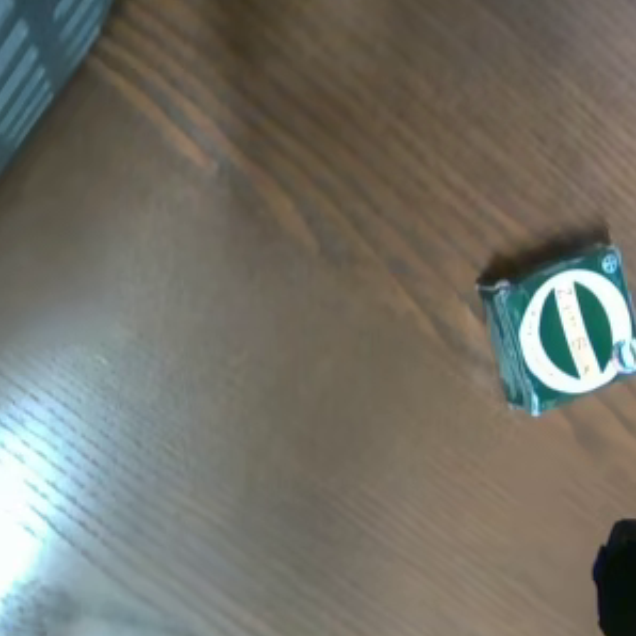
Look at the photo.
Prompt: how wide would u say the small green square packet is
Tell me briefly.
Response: The breadth of the small green square packet is about 6.7 centimeters.

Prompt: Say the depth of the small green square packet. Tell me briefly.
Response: The small green square packet is at a depth of 31.5 centimeters.

